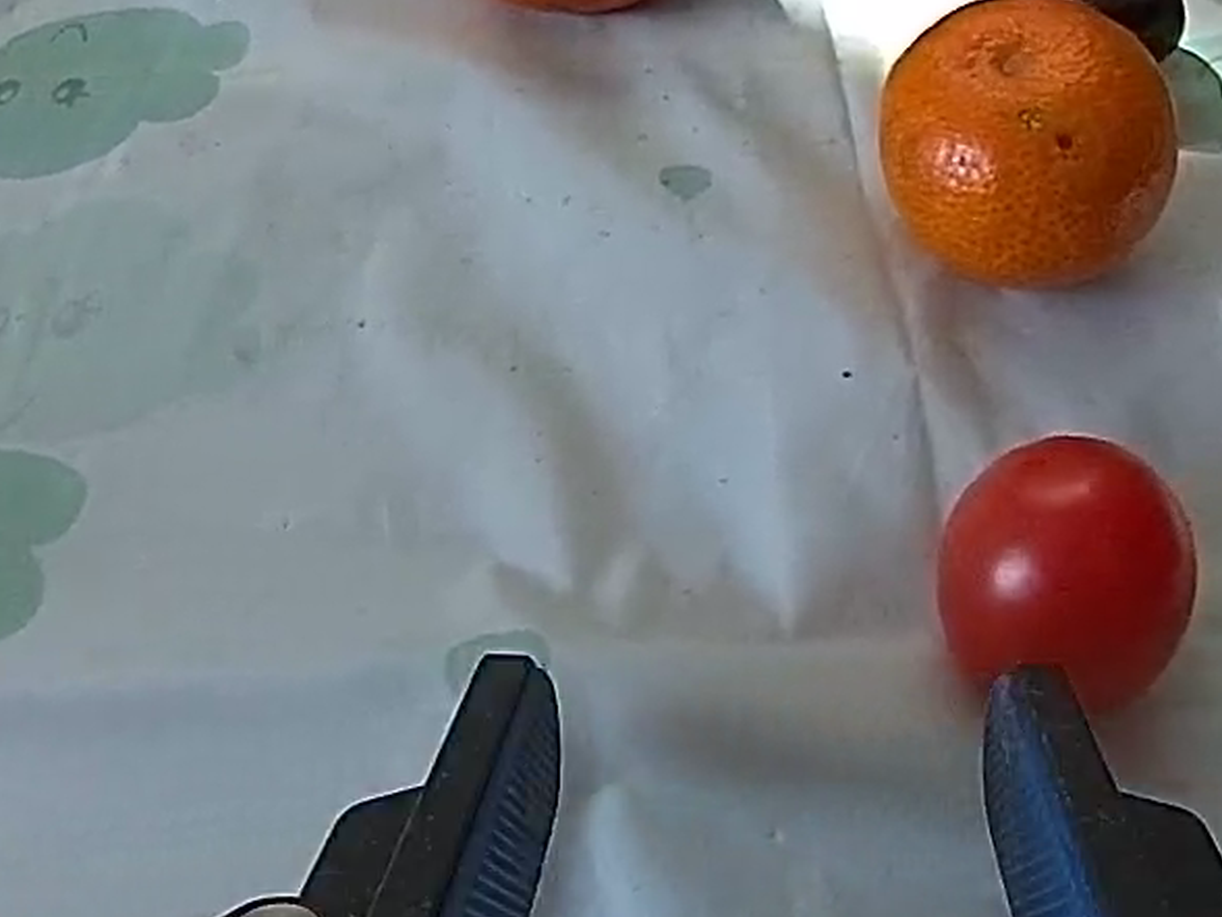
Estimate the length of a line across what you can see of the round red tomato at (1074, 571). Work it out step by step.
Actual size ≈ 2.9 cm
Edges: (938, 541), (1195, 598)
Size in pixels = √((1195 − 938)² + (598 − 541)²) = 263 px
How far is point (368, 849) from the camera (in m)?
0.088
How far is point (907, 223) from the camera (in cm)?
17.4
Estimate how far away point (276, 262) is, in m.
0.178
